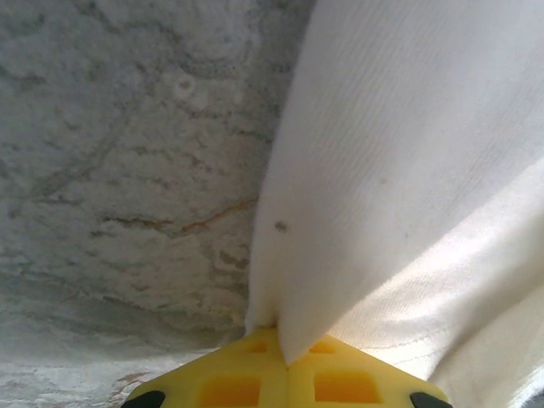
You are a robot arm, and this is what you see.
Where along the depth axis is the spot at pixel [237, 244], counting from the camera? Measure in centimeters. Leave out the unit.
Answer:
7.4
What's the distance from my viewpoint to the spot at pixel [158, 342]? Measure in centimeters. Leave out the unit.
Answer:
8.8
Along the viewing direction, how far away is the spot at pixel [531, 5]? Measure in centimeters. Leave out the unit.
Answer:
5.6
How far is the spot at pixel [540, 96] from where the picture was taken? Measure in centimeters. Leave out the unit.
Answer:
6.6
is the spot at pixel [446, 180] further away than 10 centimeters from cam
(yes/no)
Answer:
No.
